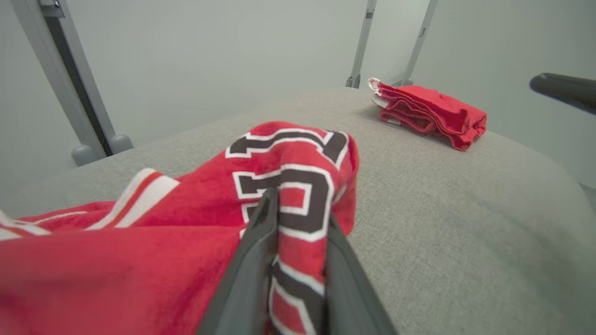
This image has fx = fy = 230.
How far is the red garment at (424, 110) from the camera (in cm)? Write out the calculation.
Actual size ≈ 16.0 cm
Edges: (381, 94), (483, 134)
Size in the image = √((483 - 381)² + (134 - 94)²) = 110 px
Distance = focal length · actual size / size in the image = 230 · 16.0 / 110 = 33.5 cm
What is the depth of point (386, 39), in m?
1.119
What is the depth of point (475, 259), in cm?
18.2
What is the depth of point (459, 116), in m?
0.291
